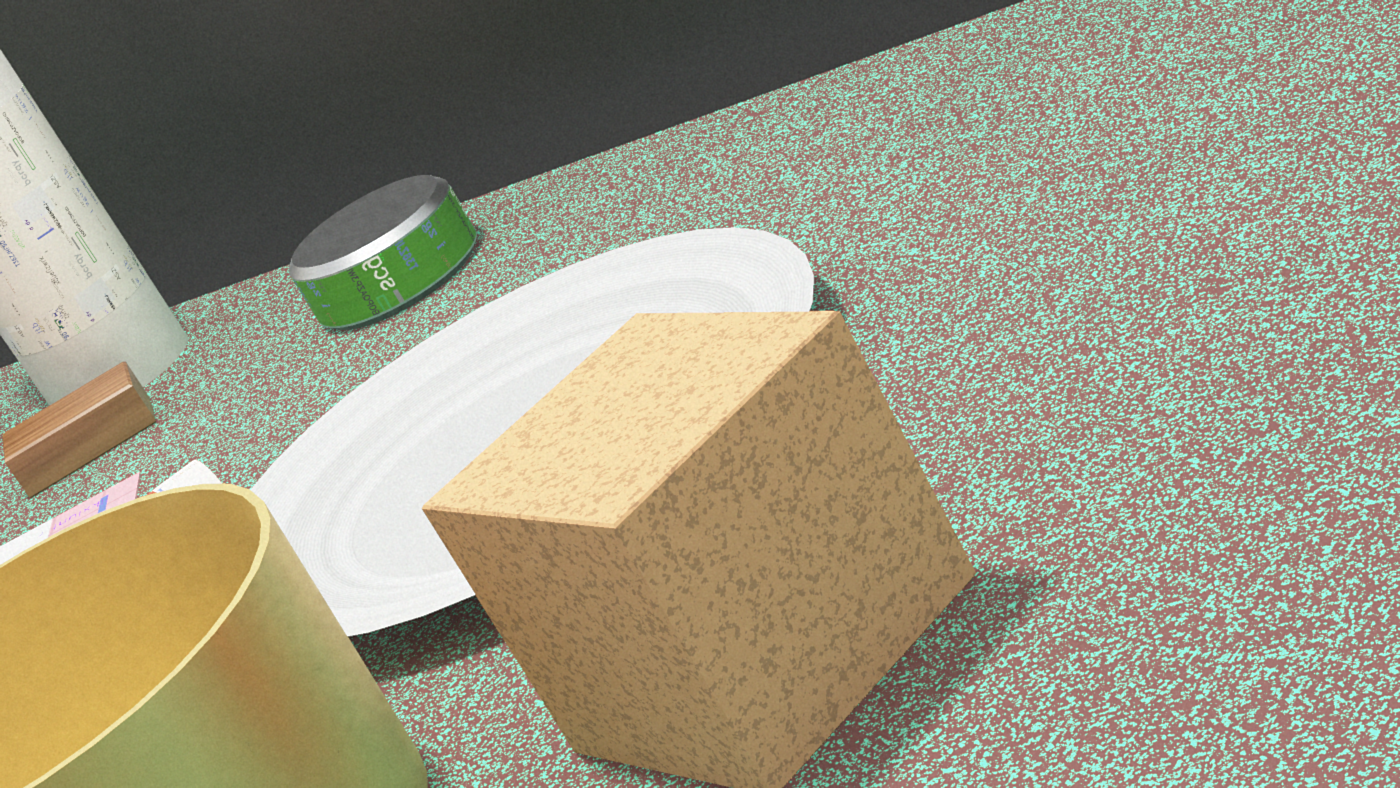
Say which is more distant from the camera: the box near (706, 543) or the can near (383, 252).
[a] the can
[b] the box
[a]
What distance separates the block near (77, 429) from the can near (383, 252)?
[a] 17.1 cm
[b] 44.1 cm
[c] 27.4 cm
[a]
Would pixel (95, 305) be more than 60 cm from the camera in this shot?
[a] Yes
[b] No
[a]
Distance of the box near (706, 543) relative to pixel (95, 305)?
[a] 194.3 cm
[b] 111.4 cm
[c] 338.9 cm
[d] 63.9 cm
[d]
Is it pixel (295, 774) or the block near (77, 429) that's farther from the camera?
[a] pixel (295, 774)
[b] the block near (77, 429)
[b]
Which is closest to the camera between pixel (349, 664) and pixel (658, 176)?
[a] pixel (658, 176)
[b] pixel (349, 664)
[b]
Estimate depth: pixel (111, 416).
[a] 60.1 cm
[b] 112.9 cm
[b]
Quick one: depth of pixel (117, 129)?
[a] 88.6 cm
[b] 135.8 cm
[b]
